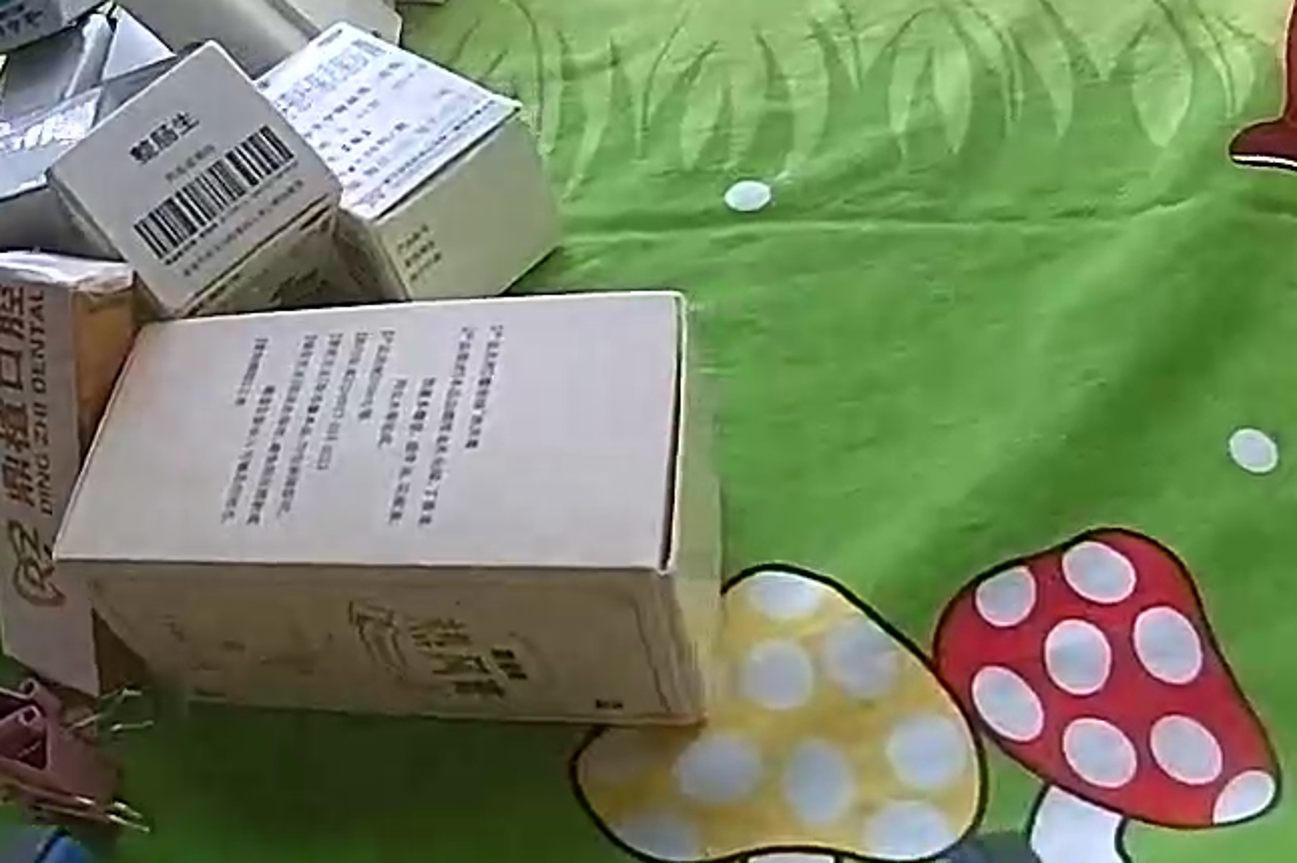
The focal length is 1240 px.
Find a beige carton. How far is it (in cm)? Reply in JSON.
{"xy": [384, 506], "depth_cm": 17.4}
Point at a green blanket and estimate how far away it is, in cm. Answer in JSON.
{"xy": [1243, 107], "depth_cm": 24.3}
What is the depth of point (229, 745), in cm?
21.7
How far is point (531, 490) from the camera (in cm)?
17.0
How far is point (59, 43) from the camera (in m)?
0.303
